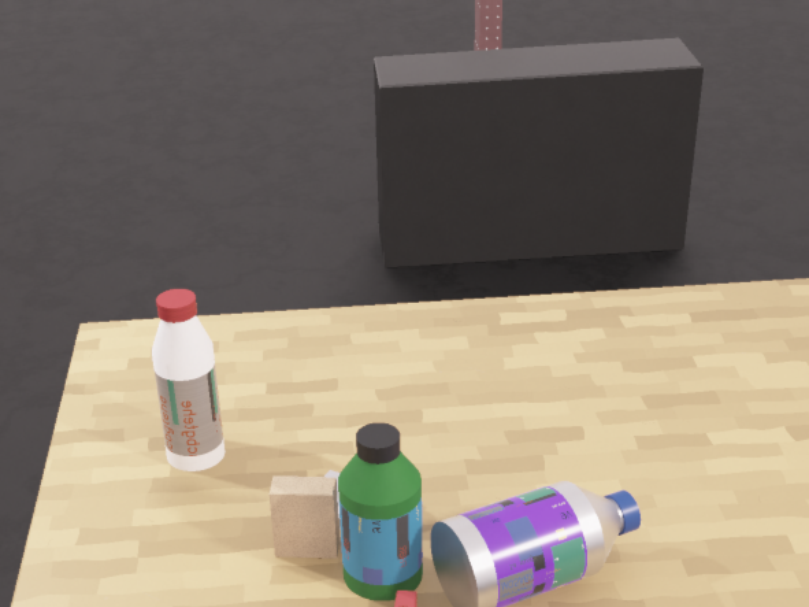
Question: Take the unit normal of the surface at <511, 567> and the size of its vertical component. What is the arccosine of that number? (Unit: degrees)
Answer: 63

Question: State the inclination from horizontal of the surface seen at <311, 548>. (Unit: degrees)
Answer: 90

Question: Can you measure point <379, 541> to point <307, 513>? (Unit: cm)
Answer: 7.1

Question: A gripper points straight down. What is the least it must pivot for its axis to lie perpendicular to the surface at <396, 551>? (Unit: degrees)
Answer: 90

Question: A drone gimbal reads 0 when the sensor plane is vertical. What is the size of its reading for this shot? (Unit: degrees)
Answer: 30

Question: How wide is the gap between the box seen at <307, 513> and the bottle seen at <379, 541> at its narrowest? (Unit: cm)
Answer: 0.9

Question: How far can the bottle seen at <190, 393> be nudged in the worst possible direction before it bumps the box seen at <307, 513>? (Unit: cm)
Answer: 11.0

